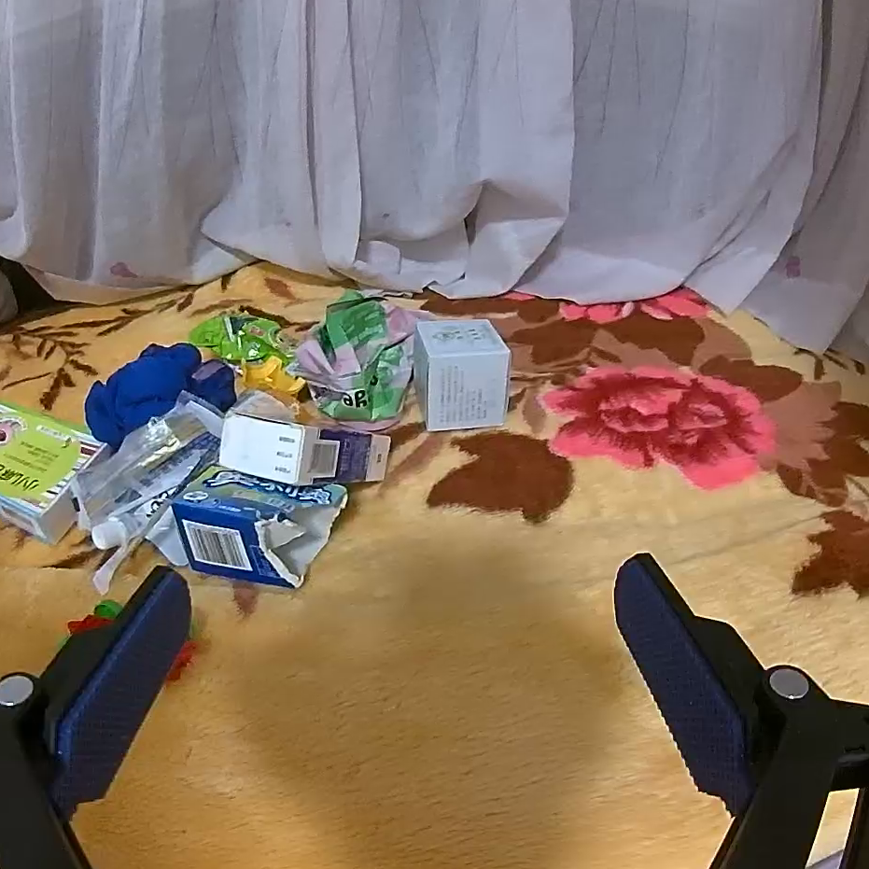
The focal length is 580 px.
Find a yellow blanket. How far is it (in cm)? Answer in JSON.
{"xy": [415, 760], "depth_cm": 19.4}
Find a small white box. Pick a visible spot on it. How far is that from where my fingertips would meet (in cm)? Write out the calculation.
Where the fingertips would meet: pixel (406, 574), depth ≈ 12.9 cm
Small white box: pixel (462, 359), depth ≈ 39.4 cm
Forward = object depth − fingertip depth = 39.4 − 12.9 = 26.5 cm
Right of the fingertips ≈ 4.1 cm
Down from the fingertips ≈ -7.5 cm
Distance = √(forward² + right² + down²) = √(26.5² + 4.1² + (-7.5)²) = 27.8 cm
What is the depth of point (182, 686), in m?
0.22
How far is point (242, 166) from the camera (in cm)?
59.2
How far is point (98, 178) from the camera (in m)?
0.57
